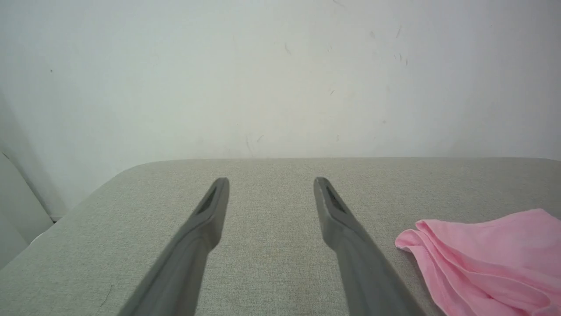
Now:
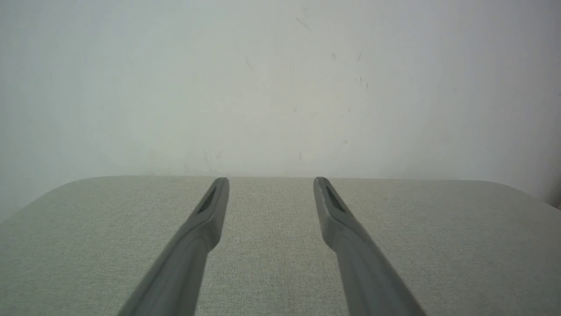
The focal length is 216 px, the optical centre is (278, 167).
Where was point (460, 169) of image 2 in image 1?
[508, 147]
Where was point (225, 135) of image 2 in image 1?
[264, 119]
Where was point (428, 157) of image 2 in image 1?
[473, 135]
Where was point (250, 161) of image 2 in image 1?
[288, 144]
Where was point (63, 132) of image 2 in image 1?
[123, 122]
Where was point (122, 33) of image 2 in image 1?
[171, 28]
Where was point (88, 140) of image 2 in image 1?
[144, 129]
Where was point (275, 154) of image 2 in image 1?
[312, 136]
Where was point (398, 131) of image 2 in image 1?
[440, 108]
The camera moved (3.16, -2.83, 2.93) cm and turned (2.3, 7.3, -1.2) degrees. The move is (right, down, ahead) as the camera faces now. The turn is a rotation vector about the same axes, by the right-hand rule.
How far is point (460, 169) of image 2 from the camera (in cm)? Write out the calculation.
Match in image 1: (508, 147)
Lens distortion: too large to triangulate
Depth ≈ 70.3 cm
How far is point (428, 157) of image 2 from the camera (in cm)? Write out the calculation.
Match in image 1: (473, 135)
Lens distortion: too large to triangulate
Depth ≈ 67.8 cm
